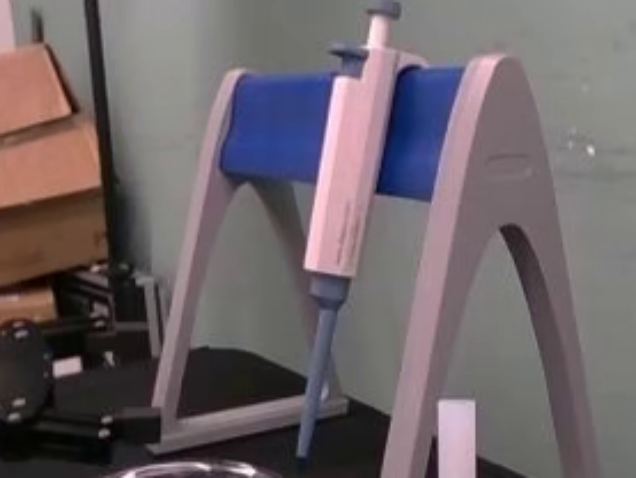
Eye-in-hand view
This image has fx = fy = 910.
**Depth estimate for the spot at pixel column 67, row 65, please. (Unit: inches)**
about 87 inches

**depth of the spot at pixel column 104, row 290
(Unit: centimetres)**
about 179 centimetres

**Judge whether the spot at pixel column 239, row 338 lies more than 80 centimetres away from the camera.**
yes

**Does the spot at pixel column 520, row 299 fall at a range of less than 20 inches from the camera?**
no

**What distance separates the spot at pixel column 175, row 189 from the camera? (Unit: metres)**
about 1.72 metres

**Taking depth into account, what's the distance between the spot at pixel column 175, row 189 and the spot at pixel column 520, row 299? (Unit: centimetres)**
about 92 centimetres

